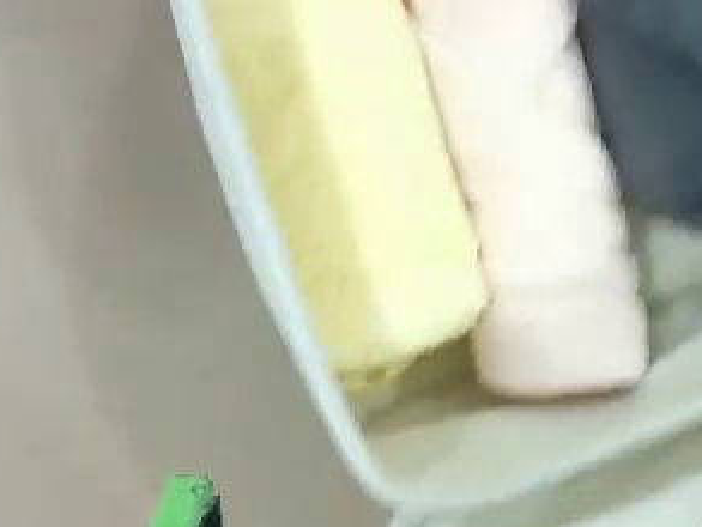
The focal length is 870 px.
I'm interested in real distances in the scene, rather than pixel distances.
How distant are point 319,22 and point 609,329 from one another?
0.159 m

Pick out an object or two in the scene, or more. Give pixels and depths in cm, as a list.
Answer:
- yellow towel (327, 171): 30.1 cm
- pink towel (523, 137): 31.9 cm

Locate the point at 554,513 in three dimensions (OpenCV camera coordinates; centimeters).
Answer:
(7.1, 9.0, 29.5)

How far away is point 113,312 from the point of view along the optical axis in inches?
15.18

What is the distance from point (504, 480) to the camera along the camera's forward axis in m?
0.257

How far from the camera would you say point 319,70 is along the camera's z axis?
306 mm

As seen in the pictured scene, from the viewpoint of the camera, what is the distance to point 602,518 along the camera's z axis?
0.276 metres

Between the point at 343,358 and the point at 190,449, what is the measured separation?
0.122 metres

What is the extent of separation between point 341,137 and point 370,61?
0.034 meters

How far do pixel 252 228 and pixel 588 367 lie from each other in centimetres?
14.1

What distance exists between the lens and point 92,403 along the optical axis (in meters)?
0.385

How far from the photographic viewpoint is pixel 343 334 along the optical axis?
0.300 m

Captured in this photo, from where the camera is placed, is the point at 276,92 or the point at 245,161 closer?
the point at 245,161

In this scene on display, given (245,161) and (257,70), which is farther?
(257,70)

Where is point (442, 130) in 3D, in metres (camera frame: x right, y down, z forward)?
(0.034, -0.051, 0.327)

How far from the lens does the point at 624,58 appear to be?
0.993 feet

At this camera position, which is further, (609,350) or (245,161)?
(609,350)

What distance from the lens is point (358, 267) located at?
298 millimetres
